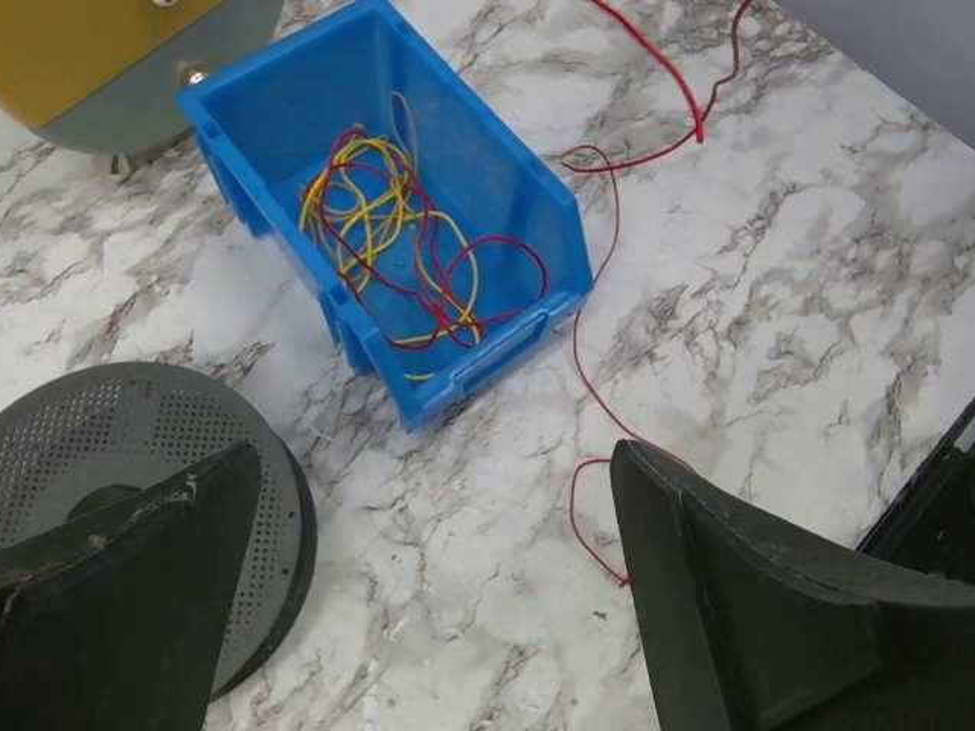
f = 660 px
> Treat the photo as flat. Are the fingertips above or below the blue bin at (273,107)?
In the photo, the fingertips are below the blue bin at (273,107).
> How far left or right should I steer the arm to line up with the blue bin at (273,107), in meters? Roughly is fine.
0.12 meters to the left, more or less.
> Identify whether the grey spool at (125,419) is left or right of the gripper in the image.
Easy: left.
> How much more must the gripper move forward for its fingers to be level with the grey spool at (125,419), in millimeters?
139 millimeters more.
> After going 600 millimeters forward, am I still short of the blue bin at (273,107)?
No
